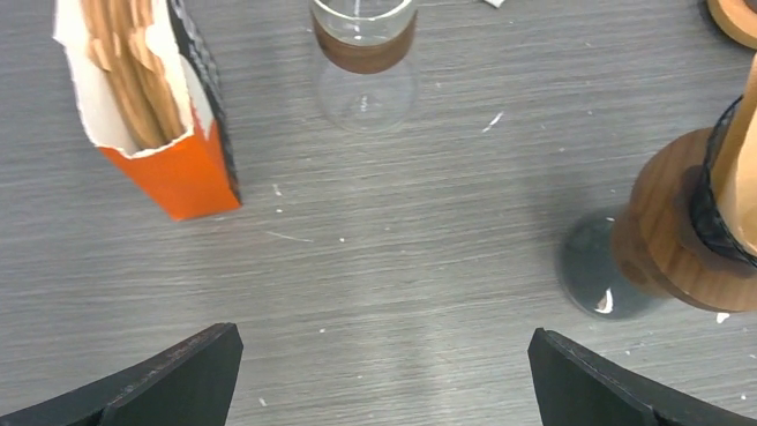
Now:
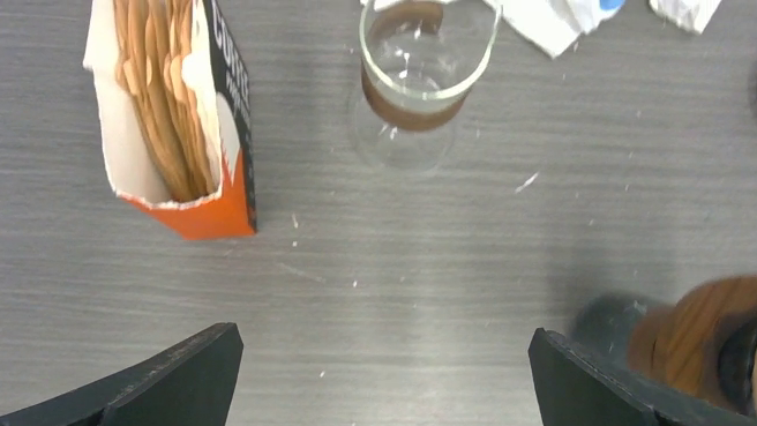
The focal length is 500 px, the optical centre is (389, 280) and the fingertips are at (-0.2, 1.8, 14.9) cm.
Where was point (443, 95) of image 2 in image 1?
[389, 14]
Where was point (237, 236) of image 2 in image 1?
[223, 211]
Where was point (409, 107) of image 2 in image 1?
[360, 42]
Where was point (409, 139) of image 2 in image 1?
[373, 100]
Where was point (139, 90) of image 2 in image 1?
[110, 65]
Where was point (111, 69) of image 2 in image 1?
[82, 47]
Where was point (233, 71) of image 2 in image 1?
[197, 48]
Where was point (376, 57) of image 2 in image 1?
[324, 2]
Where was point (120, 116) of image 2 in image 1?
[95, 87]
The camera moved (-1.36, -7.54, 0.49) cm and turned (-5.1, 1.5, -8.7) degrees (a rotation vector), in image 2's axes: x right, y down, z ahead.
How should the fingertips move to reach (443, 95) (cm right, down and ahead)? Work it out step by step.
Match in image 1: (389, 14)
Lens distortion: small
Without the rotation = (389, 14) rotated by (5.1, -1.5, 8.7) degrees = (421, -43)
Disparity in y = -43 − 95 = -138 px
Pixels from centre = -43 − 280 = -323 px
Depth = (focal length × move down − pixels from centre × move ahead) ÷ disparity = (500 × (-7.54) − (-323) × 0.49) ÷ (-138) = (-3770 − (-158.27)) ÷ (-138) = -3611.73 ÷ (-138) = 26.2 cm
Right of the camera = (x − centre x) × depth ÷ focal length = (443 − 389) × 26.2 ÷ 500 = 2.8 cm
Down from the camera = (y − centre y) × depth ÷ focal length = (95 − 280) × 26.2 ÷ 500 = -9.7 cm
From the fingertips = (right, down, depth) − fingertips = (2.8, -9.7, 26.2) − (-0.2, 1.8, 14.9) = (3.0, -11.5, 11.3) cm
Would the fingertips close on that exact spot? no
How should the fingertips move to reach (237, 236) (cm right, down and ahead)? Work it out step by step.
Match in image 1: (223, 211)
Lens distortion: small
Without the rotation = (223, 211) rotated by (5.1, -1.5, 8.7) degrees = (221, 138)
Disparity in y = 138 − 236 = -98 px
Pixels from centre = 138 − 280 = -142 px
Depth = (focal length × move down − pixels from centre × move ahead) ÷ disparity = (500 × (-7.54) − (-142) × 0.49) ÷ (-98) = (-3770 − (-69.58)) ÷ (-98) = -3700.42 ÷ (-98) = 37.8 cm
Right of the camera = (x − centre x) × depth ÷ focal length = (237 − 389) × 37.8 ÷ 500 = -11.5 cm
Down from the camera = (y − centre y) × depth ÷ focal length = (236 − 280) × 37.8 ÷ 500 = -3.3 cm
From the fingertips = (right, down, depth) − fingertips = (-11.5, -3.3, 37.8) − (-0.2, 1.8, 14.9) = (-11.3, -5.1, 22.9) cm
Would the fingertips close on that exact spot? no
